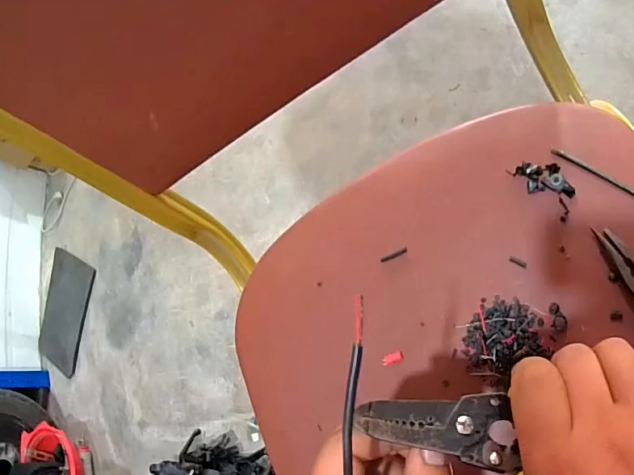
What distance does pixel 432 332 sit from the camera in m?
0.350

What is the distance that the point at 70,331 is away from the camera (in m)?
1.318

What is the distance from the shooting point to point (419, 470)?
0.200 meters

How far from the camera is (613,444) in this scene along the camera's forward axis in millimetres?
160

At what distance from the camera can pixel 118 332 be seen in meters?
1.218

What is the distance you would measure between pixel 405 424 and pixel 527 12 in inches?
13.33

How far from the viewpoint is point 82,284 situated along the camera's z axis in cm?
131.9

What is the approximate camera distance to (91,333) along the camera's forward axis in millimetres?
1282

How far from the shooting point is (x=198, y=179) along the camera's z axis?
1157mm

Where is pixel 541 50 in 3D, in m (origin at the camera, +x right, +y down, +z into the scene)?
(0.185, -0.173, 0.385)

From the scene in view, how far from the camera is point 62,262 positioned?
4.637 feet

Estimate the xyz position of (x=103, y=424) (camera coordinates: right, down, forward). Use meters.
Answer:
(-0.614, 0.467, 1.205)

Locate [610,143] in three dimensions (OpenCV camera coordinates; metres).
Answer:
(0.209, -0.077, 0.314)
